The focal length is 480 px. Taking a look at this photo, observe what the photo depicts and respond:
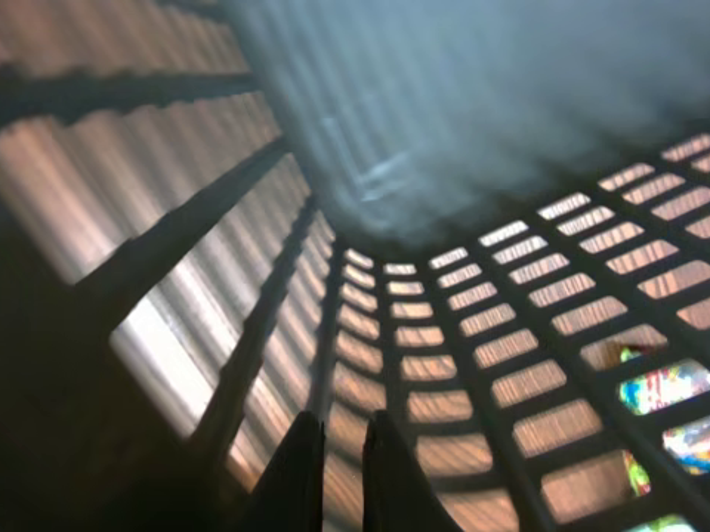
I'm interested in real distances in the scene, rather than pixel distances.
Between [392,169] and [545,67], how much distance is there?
0.111 meters

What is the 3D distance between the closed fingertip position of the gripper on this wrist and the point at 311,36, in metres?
0.258

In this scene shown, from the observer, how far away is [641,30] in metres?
0.295

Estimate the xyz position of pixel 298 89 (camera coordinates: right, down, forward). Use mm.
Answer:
(-36, -109, 296)

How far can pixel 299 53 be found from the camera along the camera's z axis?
289 mm

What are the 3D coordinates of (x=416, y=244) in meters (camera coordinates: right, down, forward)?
(0.042, -0.015, 0.333)

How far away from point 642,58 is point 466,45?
11.0cm

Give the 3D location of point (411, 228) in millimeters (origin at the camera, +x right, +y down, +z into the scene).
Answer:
(38, -26, 329)

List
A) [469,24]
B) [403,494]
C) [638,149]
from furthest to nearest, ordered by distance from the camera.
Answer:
[638,149] > [469,24] > [403,494]

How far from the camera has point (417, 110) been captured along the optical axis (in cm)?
30.5

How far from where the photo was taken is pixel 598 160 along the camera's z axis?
320 millimetres

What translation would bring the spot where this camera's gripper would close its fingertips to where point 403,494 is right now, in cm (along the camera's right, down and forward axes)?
(1.1, -0.4, -3.3)

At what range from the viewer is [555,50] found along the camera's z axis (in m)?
0.297

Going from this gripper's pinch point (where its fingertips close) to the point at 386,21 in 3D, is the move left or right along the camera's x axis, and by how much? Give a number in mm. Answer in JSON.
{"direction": "right", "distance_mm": 23}

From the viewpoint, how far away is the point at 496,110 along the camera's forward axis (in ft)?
1.008

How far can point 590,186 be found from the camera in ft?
1.068

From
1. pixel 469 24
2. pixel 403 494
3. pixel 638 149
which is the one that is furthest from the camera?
pixel 638 149

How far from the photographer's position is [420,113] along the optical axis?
306mm

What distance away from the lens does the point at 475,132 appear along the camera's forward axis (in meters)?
0.311

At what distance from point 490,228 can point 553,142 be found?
0.068 meters

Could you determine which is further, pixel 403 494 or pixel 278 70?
pixel 278 70

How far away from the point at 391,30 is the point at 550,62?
101 mm

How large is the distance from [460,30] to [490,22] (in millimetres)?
18

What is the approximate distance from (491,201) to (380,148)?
83 millimetres

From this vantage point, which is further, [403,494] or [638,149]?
[638,149]

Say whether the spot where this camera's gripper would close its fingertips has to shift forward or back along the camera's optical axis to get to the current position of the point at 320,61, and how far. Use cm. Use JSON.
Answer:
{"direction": "forward", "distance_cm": 19.6}

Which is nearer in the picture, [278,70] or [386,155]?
[278,70]
